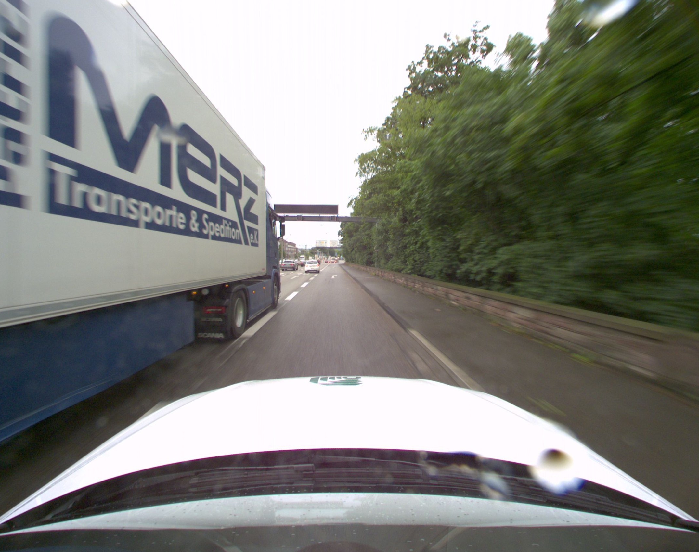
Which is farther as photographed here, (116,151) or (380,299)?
(380,299)

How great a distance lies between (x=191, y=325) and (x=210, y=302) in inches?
17.9

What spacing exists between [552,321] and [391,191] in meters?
13.9

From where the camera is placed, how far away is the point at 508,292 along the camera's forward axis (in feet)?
28.1

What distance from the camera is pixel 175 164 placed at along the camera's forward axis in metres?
3.70

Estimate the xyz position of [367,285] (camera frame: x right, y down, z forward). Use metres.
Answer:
(0.91, 0.51, 17.47)

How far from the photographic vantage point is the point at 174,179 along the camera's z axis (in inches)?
142

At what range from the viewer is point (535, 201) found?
6.93m

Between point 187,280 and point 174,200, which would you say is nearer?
point 174,200

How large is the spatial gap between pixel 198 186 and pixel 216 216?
829 millimetres

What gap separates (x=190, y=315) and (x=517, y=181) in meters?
6.62

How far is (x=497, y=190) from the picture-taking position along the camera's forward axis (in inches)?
318

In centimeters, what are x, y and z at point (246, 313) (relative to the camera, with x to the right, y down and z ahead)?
(-225, 79, 677)

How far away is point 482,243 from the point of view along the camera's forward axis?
904 cm

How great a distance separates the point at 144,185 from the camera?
3.08m

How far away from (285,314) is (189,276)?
476 centimetres

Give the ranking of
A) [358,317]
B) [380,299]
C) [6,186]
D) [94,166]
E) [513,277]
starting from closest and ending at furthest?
[6,186], [94,166], [358,317], [513,277], [380,299]

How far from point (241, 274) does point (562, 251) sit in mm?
6121

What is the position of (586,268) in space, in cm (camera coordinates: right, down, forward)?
(383, -14, 538)

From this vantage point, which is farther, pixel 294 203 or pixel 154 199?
pixel 294 203

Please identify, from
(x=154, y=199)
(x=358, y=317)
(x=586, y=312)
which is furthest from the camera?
(x=358, y=317)

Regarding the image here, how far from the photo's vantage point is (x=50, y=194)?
205 cm

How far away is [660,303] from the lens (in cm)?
433
